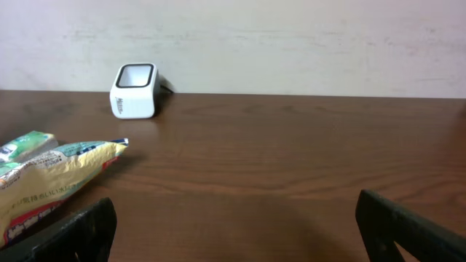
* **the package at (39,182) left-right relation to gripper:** left
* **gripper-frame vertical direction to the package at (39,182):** down
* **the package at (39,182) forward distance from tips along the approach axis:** 5.1 in
